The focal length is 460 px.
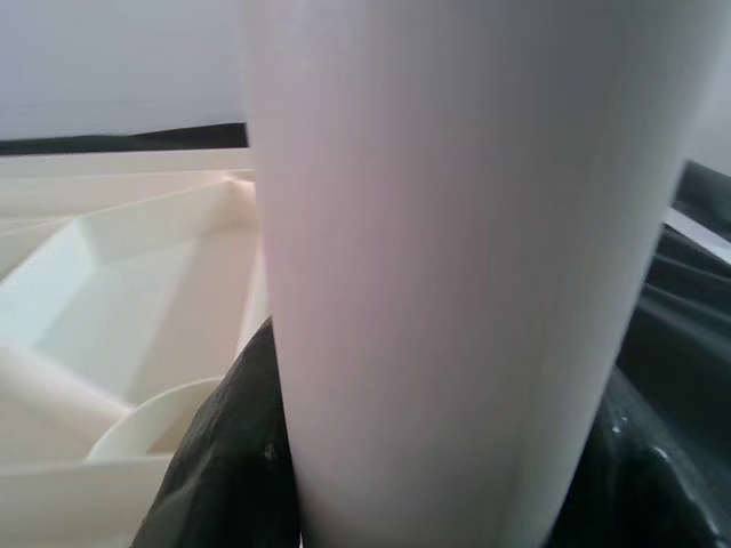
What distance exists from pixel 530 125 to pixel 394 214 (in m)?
0.01

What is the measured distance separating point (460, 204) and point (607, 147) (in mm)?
15

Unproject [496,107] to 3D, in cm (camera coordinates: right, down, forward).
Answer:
(1.2, -1.4, 4.1)

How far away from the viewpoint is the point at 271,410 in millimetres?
59

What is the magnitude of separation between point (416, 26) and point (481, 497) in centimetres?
5.2

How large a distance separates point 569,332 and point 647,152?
0.83 inches

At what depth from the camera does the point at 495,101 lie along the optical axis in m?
0.04

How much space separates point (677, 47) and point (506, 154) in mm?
18

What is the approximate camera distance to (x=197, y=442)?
0.06m

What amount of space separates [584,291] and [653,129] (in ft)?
0.06

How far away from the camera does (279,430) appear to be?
2.29 inches

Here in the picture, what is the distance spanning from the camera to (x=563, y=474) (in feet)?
0.19

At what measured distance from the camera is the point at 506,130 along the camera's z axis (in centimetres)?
4.2

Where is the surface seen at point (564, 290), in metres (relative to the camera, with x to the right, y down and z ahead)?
(0.022, 0.002, 0.051)

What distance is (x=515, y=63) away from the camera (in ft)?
0.13

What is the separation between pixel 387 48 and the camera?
40mm

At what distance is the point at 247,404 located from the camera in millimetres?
60

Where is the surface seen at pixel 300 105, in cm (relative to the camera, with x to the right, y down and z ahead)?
(-0.6, -1.6, 4.6)
